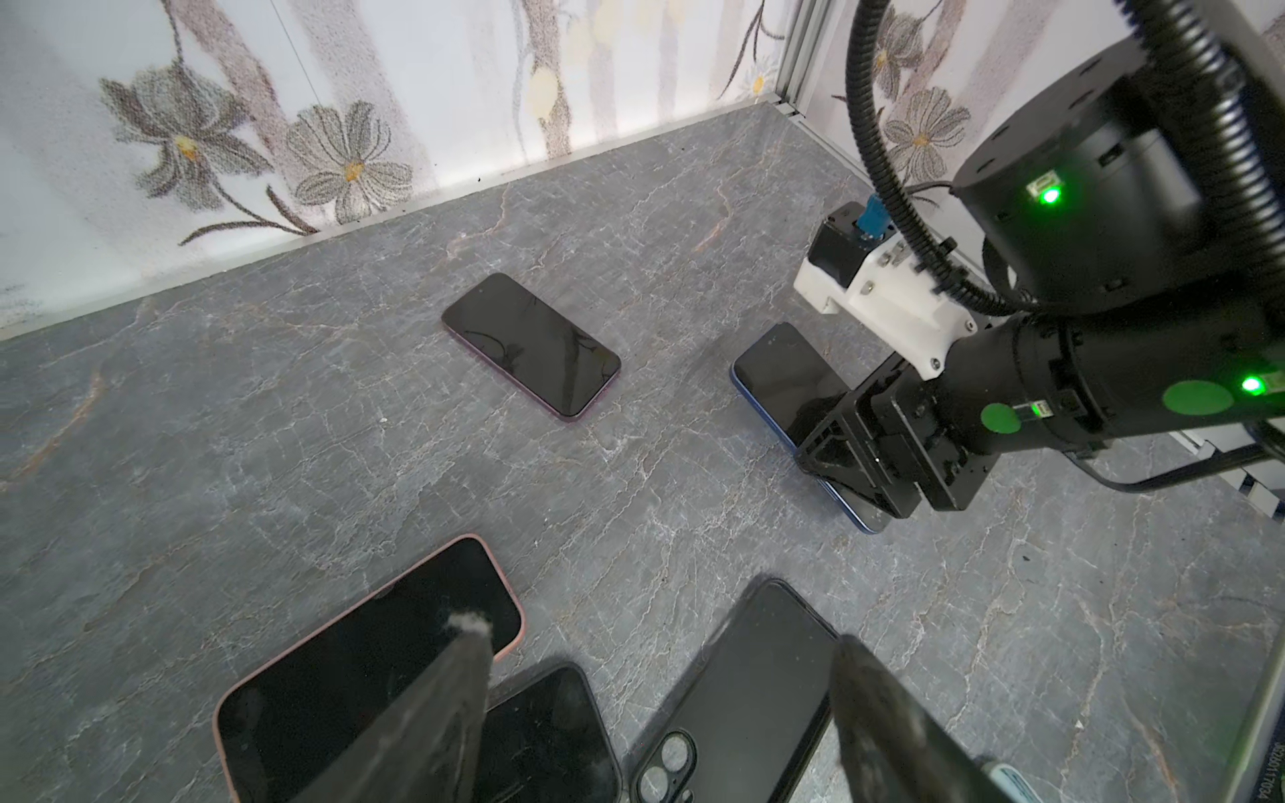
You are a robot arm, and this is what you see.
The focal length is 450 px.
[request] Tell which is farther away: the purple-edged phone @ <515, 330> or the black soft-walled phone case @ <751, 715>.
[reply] purple-edged phone
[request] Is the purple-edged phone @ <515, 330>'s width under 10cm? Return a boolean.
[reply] True
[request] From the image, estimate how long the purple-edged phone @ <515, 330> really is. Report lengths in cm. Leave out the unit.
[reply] 14.5
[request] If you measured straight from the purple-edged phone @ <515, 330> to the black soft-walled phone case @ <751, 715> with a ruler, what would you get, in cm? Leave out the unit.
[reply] 31.0
